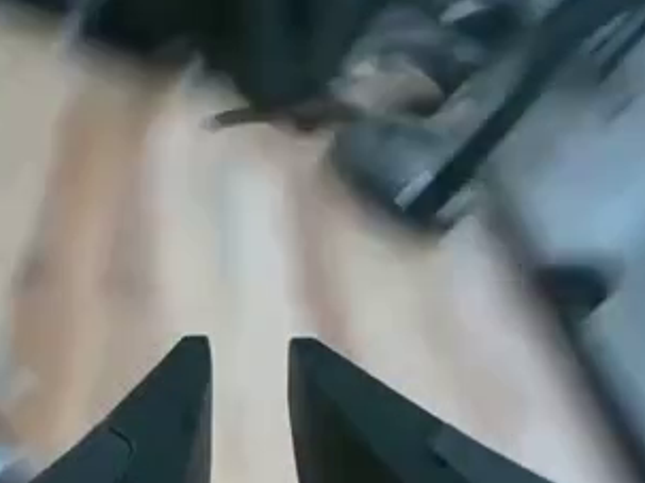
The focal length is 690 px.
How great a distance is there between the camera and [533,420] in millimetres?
474

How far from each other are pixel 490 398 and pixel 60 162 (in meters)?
0.315

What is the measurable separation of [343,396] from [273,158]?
48.3cm

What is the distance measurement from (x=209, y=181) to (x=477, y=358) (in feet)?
0.720

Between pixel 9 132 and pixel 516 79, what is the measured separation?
37.3 cm

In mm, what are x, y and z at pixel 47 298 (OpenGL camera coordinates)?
(-142, -30, -338)

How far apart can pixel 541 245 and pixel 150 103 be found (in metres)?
0.346

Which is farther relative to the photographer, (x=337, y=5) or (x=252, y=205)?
(x=252, y=205)

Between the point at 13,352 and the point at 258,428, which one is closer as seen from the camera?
the point at 13,352

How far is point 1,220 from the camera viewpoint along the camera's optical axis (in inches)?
14.15

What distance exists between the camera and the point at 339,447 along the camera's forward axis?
3.21 inches

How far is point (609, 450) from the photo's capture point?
0.489 meters

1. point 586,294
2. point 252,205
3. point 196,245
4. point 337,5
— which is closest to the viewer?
point 337,5

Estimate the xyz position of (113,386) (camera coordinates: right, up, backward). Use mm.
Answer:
(-101, -70, -321)

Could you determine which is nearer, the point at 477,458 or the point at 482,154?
the point at 477,458

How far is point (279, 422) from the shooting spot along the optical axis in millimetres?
360

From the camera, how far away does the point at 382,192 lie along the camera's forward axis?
57.1 cm

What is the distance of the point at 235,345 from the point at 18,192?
15.6cm

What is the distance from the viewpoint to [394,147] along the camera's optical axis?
0.612m

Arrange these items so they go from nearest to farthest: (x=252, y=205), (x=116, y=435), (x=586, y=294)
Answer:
(x=116, y=435) < (x=252, y=205) < (x=586, y=294)

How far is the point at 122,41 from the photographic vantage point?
22.78 inches

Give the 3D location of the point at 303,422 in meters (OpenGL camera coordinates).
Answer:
(-0.003, -0.025, -0.095)

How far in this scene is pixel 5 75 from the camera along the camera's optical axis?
458mm
